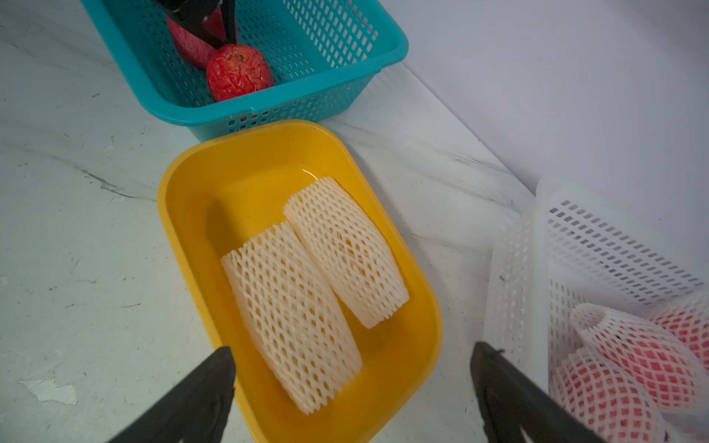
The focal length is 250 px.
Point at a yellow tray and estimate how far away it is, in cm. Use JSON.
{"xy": [192, 199], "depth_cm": 22.3}
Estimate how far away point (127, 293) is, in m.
0.210
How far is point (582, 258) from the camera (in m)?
0.311
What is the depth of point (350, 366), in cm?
19.5
